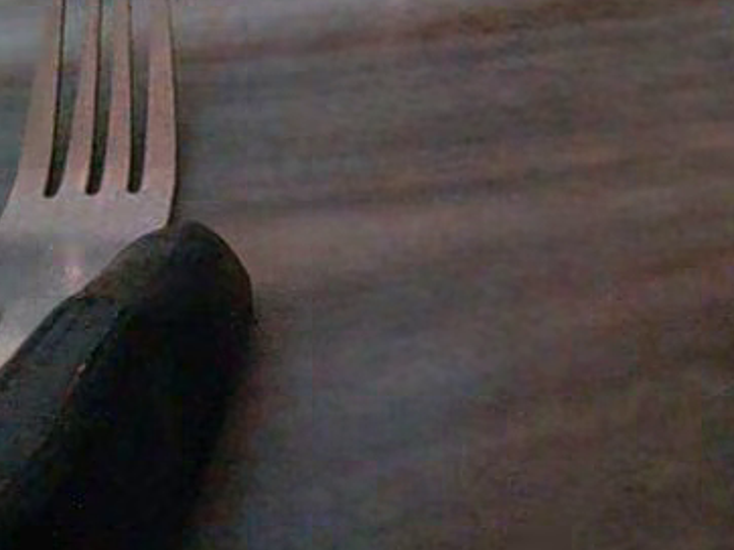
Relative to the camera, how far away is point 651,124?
0.12 metres

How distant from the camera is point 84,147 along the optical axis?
0.12 metres

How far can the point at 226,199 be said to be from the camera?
0.381 feet

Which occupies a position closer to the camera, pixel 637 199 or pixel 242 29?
pixel 637 199

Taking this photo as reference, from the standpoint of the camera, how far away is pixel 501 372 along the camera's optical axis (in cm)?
10.1

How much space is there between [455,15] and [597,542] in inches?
3.74

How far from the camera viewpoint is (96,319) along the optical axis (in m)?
0.08

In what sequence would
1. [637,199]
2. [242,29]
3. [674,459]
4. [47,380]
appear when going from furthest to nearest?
[242,29], [637,199], [674,459], [47,380]

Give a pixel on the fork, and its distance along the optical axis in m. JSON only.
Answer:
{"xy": [90, 226], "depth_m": 0.112}

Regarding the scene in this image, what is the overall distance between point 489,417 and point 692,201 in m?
0.04

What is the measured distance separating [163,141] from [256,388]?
43 mm

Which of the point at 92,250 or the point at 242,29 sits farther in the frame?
the point at 242,29

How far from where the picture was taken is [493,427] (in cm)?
9.6

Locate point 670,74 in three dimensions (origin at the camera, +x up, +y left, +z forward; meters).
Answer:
(0.033, -0.050, 0.130)

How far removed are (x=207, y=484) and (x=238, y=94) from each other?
65 mm

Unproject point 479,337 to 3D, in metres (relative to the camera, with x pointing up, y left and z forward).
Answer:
(-0.008, -0.014, 0.104)

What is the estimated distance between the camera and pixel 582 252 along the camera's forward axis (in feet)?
0.36

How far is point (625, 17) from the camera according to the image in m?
0.14
